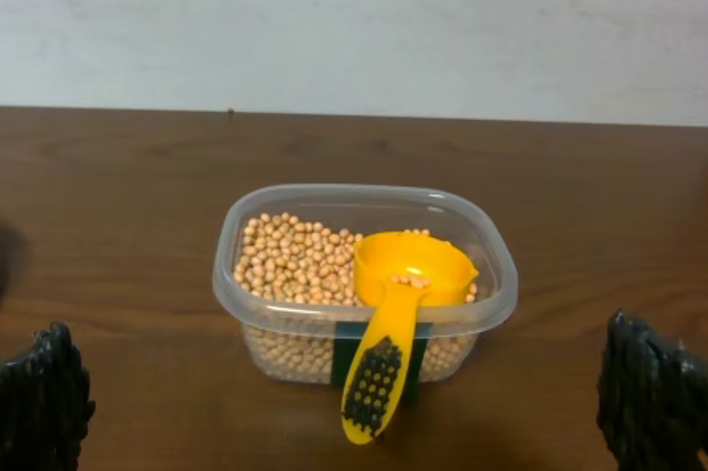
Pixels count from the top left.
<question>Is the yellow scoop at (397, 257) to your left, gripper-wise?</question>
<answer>Nope</answer>
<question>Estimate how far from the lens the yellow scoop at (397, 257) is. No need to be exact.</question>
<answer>0.31m</answer>
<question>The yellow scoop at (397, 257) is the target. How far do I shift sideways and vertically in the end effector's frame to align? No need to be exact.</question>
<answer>0.04m to the right / 0.09m down</answer>
